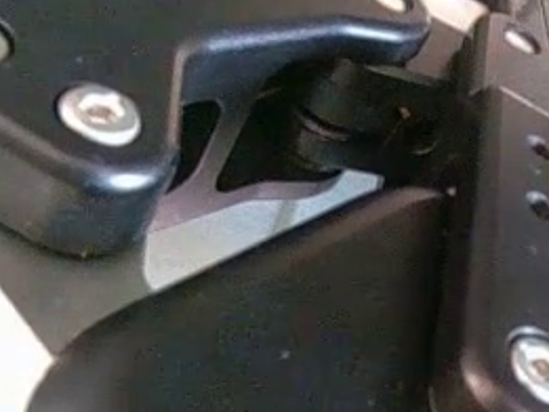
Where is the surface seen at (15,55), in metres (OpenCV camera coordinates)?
(-0.021, -0.012, 0.076)

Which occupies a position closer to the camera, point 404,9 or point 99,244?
point 99,244

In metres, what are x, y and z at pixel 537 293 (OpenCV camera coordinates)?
(0.022, 0.007, 0.068)

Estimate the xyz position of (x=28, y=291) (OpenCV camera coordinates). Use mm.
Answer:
(-19, 7, 70)

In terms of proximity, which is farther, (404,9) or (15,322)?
(404,9)

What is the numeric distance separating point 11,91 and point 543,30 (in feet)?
0.26

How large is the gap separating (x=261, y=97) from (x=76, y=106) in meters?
0.04

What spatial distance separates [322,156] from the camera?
0.355 feet

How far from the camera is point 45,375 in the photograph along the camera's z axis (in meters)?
0.06

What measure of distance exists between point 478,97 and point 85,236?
0.151ft

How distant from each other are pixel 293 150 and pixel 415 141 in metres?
0.02

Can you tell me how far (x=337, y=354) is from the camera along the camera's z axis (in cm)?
6.3

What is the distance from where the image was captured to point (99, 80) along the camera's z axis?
3.04 inches

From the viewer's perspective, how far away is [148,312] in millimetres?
63

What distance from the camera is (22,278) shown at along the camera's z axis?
0.232ft

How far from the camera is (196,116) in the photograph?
3.86 inches

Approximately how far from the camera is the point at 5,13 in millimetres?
79

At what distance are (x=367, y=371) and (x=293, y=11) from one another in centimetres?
4.9

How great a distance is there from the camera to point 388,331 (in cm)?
6.6
